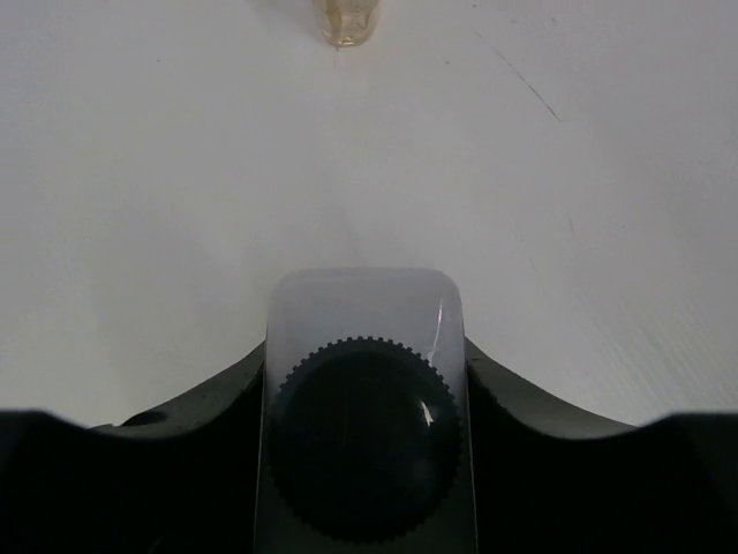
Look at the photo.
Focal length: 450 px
Let me know the depth of the surface at (647, 272). In mm, please.
271

Give an estimate of the distance between the surface at (647, 272) and the surface at (717, 294). In mm, please.
41

In this picture, how far from the camera is the surface at (194, 368)? In mm, please.
265

Of the two, the surface at (484, 314) and the surface at (620, 40), which one is farther back?
surface at (620, 40)

I want to know how far the surface at (17, 337) is from the camera. In mm, please.
275

Find the distance between the surface at (137, 169) and the camera. In mm, please.
307

Has the surface at (717, 294) got more than 500 millimetres of space between it and the camera? Yes or no?
No

